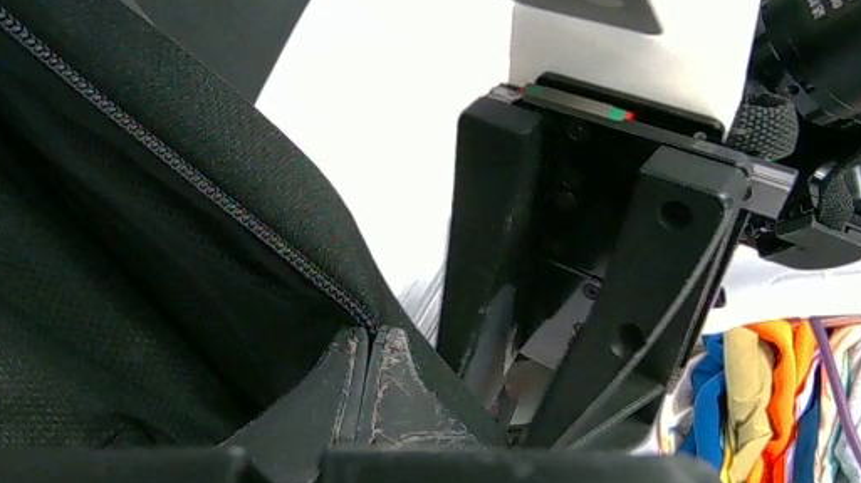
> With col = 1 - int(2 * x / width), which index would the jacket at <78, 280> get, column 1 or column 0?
column 1
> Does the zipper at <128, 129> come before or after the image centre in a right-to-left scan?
after
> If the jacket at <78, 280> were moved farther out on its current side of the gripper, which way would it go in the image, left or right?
left
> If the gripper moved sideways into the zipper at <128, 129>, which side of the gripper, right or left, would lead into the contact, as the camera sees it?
left
